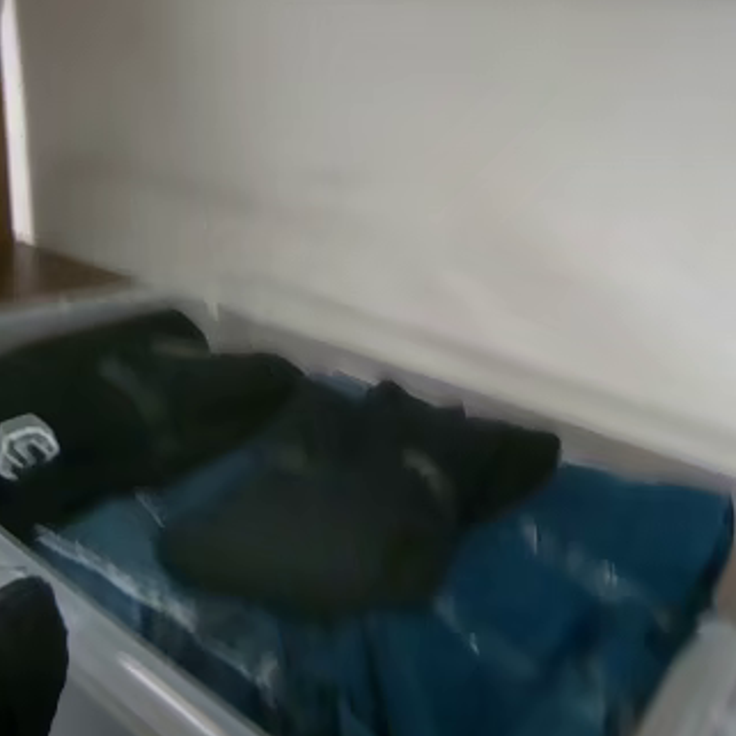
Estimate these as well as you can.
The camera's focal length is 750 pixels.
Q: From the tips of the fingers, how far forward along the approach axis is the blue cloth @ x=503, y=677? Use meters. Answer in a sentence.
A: Only counting the approach direction, the blue cloth @ x=503, y=677 is forward of the fingertip plane by 0.115 m.
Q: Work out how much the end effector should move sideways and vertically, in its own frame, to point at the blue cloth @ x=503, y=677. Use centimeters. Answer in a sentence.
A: It's 2.9 cm right and 14.0 cm down in the gripper's frame.
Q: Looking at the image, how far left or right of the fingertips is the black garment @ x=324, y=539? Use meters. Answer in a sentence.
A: To line the gripper up with the black garment @ x=324, y=539, it needs to move 0.036 m left.
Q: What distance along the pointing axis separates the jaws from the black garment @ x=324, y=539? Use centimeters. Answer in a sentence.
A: Along the gripper's pointing direction, the black garment @ x=324, y=539 lies ahead of the fingertips by 15.0 cm.
